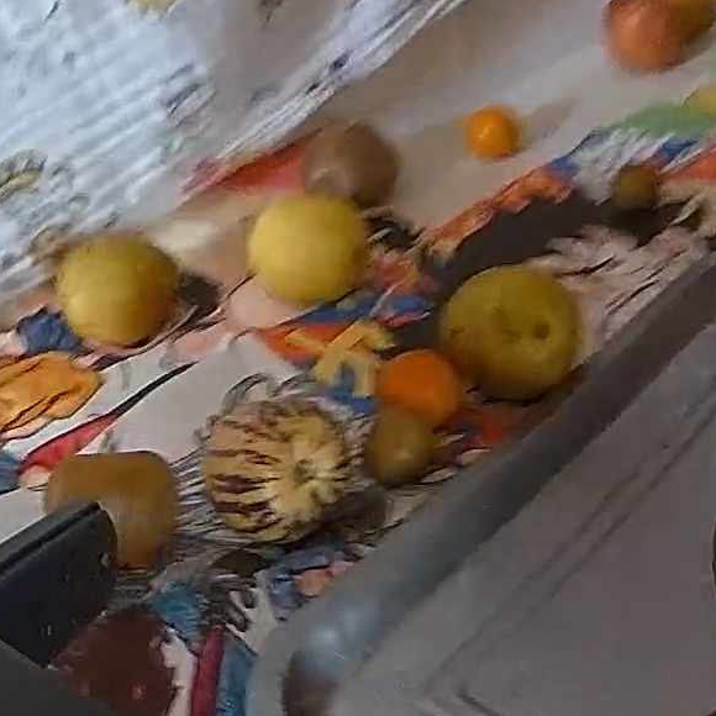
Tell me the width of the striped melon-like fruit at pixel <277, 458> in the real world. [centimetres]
5.1 centimetres
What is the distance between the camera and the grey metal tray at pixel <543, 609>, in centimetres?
27.3 centimetres
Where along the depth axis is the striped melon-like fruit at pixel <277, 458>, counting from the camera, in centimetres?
29.9 centimetres
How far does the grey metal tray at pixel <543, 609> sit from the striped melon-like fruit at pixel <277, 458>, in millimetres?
99 millimetres
